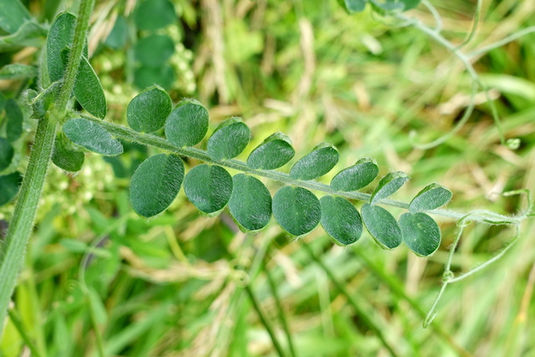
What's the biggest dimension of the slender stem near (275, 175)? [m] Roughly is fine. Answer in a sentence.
In the real world, the longest dimension of the slender stem near (275, 175) is about 0.09 m.

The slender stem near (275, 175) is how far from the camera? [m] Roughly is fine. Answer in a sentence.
From the viewpoint of this photo, the slender stem near (275, 175) is 0.16 m away.

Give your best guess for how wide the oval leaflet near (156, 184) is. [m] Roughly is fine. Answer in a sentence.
The estimated width of the oval leaflet near (156, 184) is 0.01 m.

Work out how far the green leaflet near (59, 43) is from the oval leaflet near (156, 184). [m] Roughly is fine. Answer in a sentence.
Measured in 3D, the distance from the green leaflet near (59, 43) to the oval leaflet near (156, 184) is 0.03 m.

